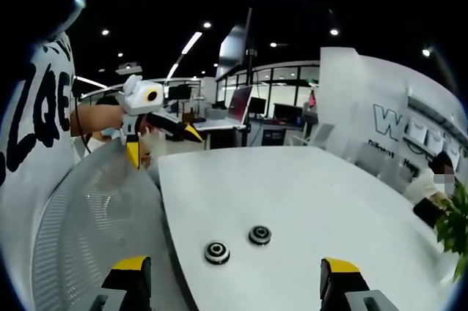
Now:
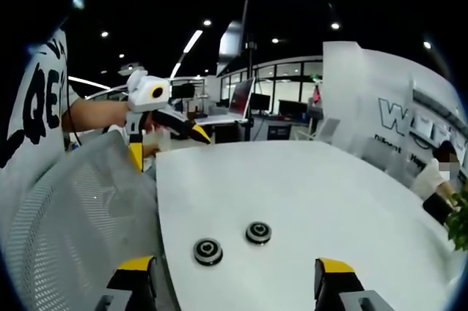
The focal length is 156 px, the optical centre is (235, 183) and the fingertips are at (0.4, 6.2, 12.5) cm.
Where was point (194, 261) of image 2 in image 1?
[204, 261]
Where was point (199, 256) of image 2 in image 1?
[210, 256]
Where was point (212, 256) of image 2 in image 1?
[221, 256]
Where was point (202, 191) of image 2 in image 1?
[205, 196]
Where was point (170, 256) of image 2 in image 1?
[181, 256]
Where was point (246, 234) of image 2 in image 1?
[249, 236]
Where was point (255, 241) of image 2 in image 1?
[257, 242]
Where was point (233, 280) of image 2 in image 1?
[241, 279]
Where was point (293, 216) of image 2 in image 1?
[289, 220]
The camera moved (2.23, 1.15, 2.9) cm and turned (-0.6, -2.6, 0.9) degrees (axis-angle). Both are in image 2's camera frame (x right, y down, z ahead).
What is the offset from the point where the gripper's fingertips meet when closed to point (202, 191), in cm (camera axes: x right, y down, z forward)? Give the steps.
In image 1: (205, 196)
Lens distortion: too large to triangulate
Depth by eye ≈ 37.1 cm
Right of the camera ≈ -8.2 cm
Down from the camera ≈ 2.0 cm
From the fingertips = (right, down, depth) − fingertips = (-8.2, 2.0, 37.1) − (0.4, 6.2, 12.5) = (-8.6, -4.2, 24.6) cm
Between the fingers? no
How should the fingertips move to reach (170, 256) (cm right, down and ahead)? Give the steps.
In image 1: (181, 256)
Lens distortion: too large to triangulate
Depth by eye ≈ 20.6 cm
Right of the camera ≈ -10.1 cm
Down from the camera ≈ 11.4 cm
From the fingertips = (right, down, depth) − fingertips = (-10.1, 11.4, 20.6) − (0.4, 6.2, 12.5) = (-10.5, 5.2, 8.1) cm
Between the fingers? no
